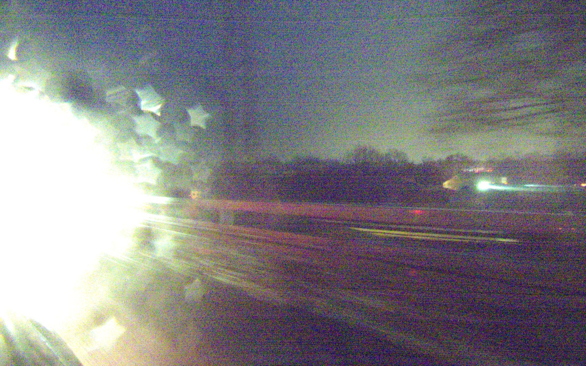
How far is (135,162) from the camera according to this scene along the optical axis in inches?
1240

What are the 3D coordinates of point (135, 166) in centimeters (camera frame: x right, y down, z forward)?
(-1742, -174, 3469)

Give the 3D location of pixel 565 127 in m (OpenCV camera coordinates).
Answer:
(7.79, -1.48, 8.56)

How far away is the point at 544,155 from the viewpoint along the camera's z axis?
33.1ft

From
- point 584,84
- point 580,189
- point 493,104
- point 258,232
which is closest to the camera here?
point 493,104

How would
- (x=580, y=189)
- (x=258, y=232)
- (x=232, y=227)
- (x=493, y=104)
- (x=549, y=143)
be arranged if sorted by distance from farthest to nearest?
(x=232, y=227), (x=258, y=232), (x=549, y=143), (x=580, y=189), (x=493, y=104)

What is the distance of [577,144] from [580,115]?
1.56 meters

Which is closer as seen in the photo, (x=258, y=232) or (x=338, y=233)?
(x=258, y=232)

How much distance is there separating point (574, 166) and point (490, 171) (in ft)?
13.2

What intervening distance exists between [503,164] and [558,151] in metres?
3.36

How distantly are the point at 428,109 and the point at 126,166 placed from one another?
33.0 metres

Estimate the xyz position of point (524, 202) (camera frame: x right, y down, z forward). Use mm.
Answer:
(2122, 184, 2742)

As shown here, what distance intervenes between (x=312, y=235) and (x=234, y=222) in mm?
4891

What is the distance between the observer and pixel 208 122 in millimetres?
2782

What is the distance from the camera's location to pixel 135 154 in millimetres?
32345

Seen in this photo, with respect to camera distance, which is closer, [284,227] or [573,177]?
[573,177]

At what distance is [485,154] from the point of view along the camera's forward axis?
745 cm

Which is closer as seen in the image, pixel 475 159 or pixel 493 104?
pixel 493 104

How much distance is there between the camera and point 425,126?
9.64 metres

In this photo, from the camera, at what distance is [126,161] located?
31.5m

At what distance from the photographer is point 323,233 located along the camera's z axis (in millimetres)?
16020

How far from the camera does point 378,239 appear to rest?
17042 millimetres

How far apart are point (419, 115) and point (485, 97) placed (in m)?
1.52
